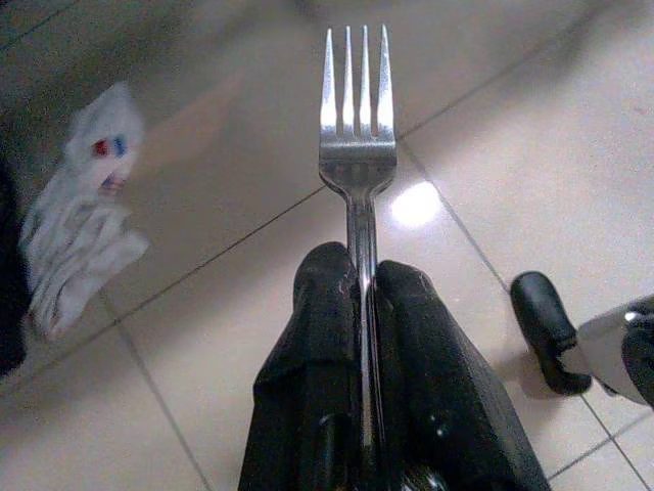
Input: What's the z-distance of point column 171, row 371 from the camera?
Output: 69.9 cm
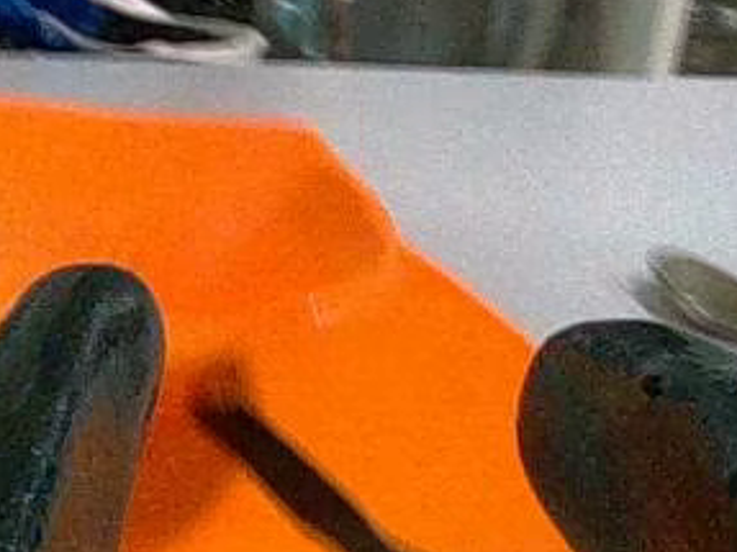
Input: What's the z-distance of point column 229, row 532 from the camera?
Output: 22.7 cm
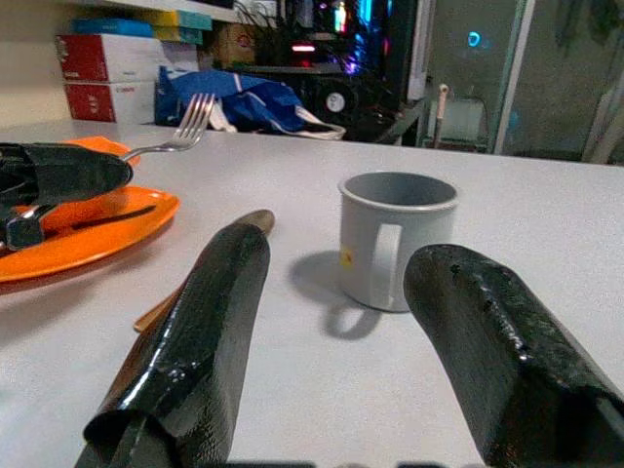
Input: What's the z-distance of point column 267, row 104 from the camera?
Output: 100.9 cm
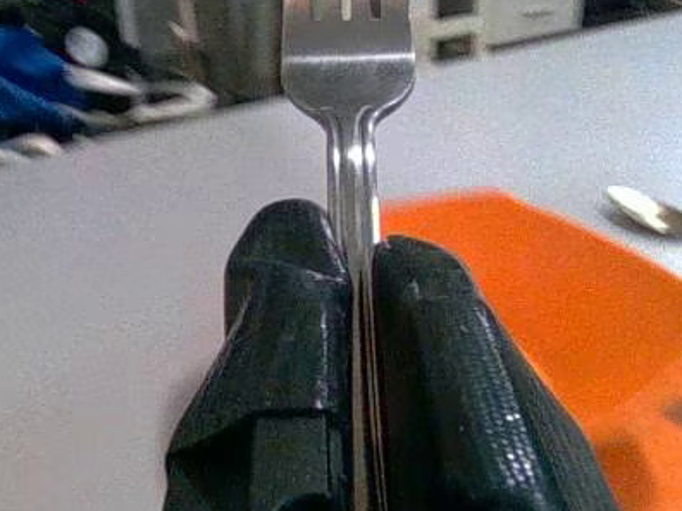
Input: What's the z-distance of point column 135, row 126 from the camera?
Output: 86.7 cm
